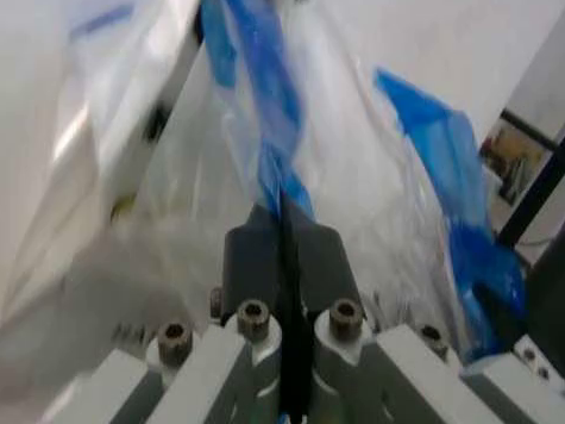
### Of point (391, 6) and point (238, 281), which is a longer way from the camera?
point (391, 6)

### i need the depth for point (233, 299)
It's roughly 9.5 centimetres from the lens.

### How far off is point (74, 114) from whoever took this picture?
28.3 centimetres from the camera.

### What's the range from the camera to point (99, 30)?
Approximately 27.4 centimetres.

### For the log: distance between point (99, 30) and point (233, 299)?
Around 24.6 centimetres.

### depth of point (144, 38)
Roughly 27.9 centimetres from the viewpoint.

